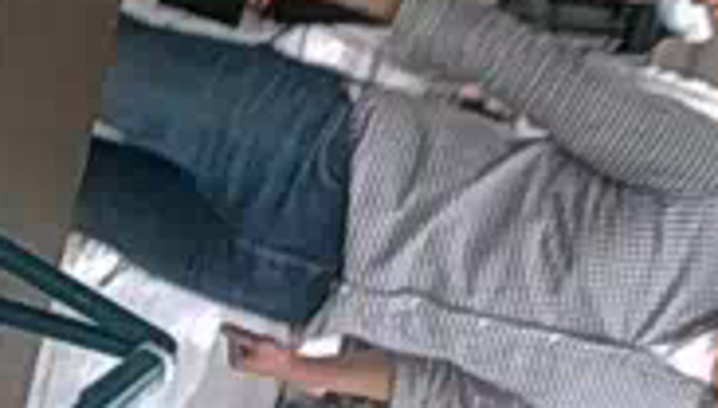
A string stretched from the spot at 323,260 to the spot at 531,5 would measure 1024 millimeters.
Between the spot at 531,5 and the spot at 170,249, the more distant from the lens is the spot at 531,5.
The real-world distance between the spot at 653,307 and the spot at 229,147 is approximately 538 millimeters.
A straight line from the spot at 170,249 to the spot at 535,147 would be 497 millimeters long.
